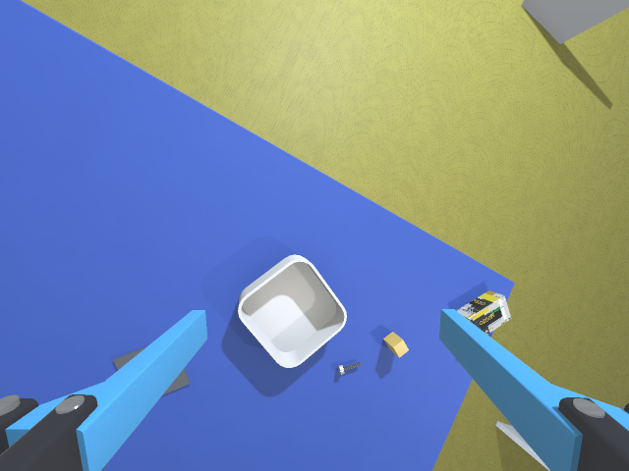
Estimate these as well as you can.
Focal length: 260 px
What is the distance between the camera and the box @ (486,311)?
around 475 mm

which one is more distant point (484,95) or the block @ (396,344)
point (484,95)

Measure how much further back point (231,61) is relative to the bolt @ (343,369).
around 686 mm

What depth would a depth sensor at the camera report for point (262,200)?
around 390 mm

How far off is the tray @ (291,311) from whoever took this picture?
around 412 mm

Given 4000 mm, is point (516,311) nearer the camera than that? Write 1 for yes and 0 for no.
1

